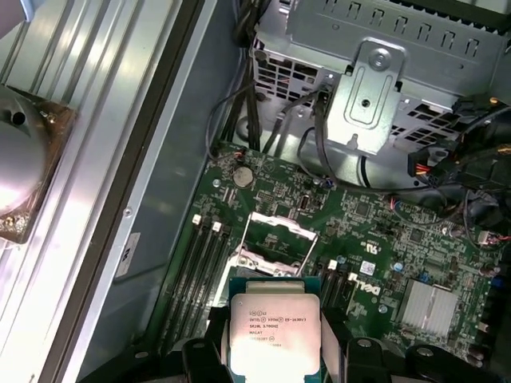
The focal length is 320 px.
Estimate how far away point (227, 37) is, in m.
0.258
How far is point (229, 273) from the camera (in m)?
0.311
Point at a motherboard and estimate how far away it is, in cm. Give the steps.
Position in the image: (410, 285)
Edge pixels: (178, 241), (478, 331)
Size in pixels = sqrt((478 - 178)**2 + (331 - 241)**2) = 313 px
Real size ~ 30.4 cm
Distance = focal length * real size / size in pixels = 320 * 30.4 / 313 = 31.1 cm
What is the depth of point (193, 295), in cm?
30.8
